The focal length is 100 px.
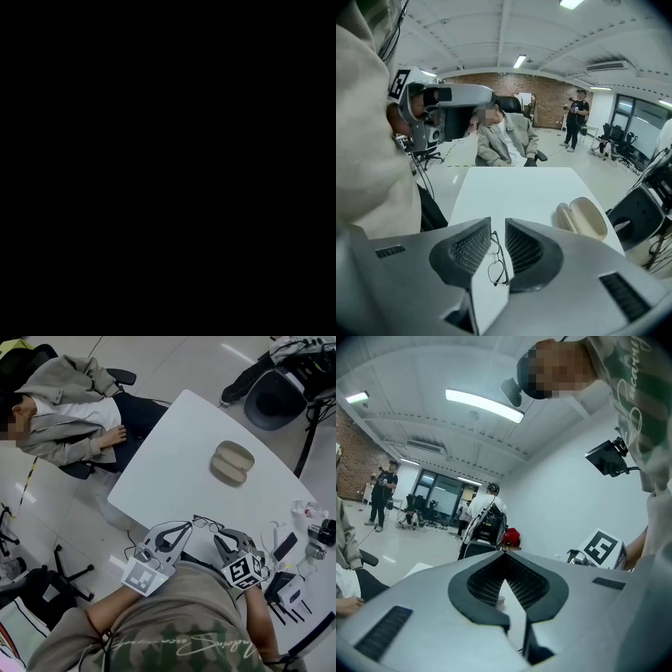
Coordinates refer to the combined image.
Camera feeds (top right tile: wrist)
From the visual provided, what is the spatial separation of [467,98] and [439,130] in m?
0.064

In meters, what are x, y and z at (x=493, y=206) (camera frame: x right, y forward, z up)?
(-0.034, 0.329, -0.136)

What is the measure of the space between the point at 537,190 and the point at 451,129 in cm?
38.0

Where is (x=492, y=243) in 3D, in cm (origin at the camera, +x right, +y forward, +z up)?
(-2.9, 23.2, -20.7)

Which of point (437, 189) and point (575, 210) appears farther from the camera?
point (437, 189)

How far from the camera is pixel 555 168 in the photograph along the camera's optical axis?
0.537 metres

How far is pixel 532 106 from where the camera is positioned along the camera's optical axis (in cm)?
344.5

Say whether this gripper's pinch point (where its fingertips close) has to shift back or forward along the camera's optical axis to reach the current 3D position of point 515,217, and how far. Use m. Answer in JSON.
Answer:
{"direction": "forward", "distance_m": 0.197}

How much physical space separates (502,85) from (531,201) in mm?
4188

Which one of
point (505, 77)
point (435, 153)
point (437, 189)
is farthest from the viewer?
point (505, 77)

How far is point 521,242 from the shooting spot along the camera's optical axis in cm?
7.6

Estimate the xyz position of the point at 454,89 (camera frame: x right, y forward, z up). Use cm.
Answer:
(-5.9, 9.5, 9.8)

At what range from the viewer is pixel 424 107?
4.07 inches

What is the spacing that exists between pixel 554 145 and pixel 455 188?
2.849 m

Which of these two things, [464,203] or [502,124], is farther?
[502,124]

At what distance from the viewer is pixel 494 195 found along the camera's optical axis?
0.373m

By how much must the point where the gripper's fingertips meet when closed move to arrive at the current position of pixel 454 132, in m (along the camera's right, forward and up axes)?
(-0.063, 0.037, 0.112)

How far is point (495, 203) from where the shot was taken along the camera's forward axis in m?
0.344

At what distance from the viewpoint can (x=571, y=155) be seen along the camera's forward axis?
2.379 metres

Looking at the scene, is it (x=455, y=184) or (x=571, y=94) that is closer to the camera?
(x=455, y=184)

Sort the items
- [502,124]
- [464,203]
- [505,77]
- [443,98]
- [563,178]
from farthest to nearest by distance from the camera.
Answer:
[505,77] → [502,124] → [563,178] → [464,203] → [443,98]

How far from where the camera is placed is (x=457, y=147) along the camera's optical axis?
2.390 m

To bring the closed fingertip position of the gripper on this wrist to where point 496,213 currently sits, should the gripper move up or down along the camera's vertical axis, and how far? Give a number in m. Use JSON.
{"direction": "down", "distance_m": 0.097}

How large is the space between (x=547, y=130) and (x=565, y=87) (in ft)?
6.276

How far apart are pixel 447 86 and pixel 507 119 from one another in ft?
2.665

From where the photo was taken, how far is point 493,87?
3116 millimetres

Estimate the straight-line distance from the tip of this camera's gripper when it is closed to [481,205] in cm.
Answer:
24.8
